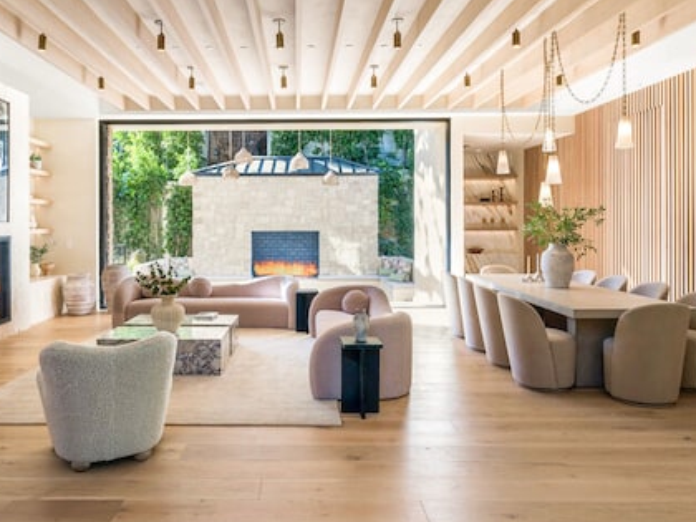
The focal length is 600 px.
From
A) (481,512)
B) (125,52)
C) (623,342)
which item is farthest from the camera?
(125,52)

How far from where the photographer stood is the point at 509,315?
506 cm

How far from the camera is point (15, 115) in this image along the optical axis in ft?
22.9

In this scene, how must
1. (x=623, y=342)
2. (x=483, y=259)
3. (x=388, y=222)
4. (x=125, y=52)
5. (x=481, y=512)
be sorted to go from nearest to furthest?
(x=481, y=512) → (x=623, y=342) → (x=125, y=52) → (x=483, y=259) → (x=388, y=222)

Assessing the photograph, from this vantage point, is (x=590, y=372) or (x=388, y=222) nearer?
(x=590, y=372)

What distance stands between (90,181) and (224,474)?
23.2ft

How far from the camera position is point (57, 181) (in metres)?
8.98

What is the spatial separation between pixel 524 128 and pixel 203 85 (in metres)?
4.92

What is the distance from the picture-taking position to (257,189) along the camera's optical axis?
11.9 meters

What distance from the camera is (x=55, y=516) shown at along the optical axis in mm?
2741

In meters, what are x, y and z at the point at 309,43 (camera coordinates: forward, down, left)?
(6.11, -2.26, 0.41)

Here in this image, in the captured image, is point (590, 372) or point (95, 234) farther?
point (95, 234)

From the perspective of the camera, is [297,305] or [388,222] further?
[388,222]

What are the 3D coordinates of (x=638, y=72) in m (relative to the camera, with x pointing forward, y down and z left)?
(6.89, -2.12, -3.21)

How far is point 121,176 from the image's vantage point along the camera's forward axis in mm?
14794

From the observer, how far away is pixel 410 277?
12505 millimetres

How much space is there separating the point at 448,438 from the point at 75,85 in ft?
20.1

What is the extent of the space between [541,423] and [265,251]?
839 centimetres

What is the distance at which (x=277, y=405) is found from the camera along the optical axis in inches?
174

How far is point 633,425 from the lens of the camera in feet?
14.0

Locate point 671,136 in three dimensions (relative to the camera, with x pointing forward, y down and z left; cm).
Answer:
(708, -142, -363)

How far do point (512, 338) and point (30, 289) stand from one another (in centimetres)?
610

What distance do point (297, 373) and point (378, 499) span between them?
2.38m
